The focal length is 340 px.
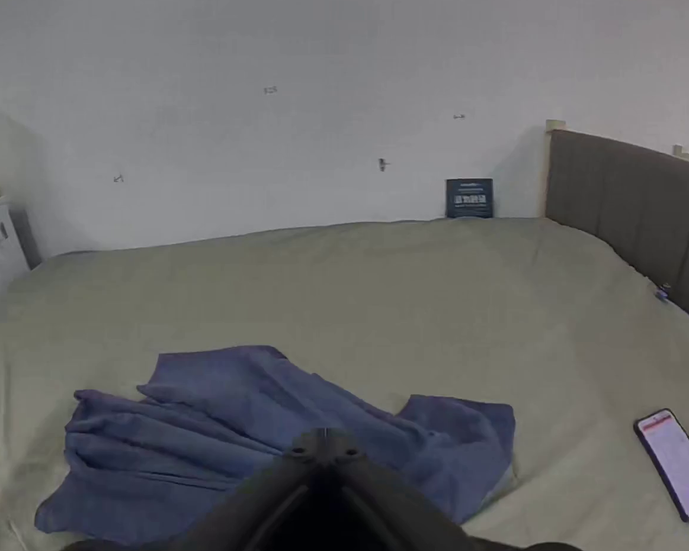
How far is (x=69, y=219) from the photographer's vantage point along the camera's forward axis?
44.20 inches

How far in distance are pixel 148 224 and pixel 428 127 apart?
1.079 metres

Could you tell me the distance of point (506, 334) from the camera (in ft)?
1.671

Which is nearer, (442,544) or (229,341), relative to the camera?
(442,544)

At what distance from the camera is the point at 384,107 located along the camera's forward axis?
1.000 meters

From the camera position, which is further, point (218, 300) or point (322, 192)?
point (322, 192)

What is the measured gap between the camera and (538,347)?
47.0cm

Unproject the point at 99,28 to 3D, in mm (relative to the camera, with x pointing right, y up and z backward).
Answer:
(-889, 930, -796)

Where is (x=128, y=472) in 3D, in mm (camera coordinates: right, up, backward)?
(-260, -238, -305)

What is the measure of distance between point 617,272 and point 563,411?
1.431 ft

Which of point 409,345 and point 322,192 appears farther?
point 322,192

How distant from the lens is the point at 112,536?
0.748 feet

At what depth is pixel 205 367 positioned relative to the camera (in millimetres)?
486

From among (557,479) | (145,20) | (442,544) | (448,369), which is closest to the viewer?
(442,544)

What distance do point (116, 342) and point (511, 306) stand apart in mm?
760

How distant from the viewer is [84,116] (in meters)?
0.944

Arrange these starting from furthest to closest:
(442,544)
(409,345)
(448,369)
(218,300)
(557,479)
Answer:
(218,300) → (409,345) → (448,369) → (557,479) → (442,544)

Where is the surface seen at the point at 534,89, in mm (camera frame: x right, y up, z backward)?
(670, 654, -952)

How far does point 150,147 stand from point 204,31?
0.455 m

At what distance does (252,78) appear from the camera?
3.100 feet

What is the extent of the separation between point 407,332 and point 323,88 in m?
0.829

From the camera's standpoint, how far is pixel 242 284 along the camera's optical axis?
746 mm

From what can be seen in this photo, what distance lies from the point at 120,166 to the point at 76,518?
1.197 meters
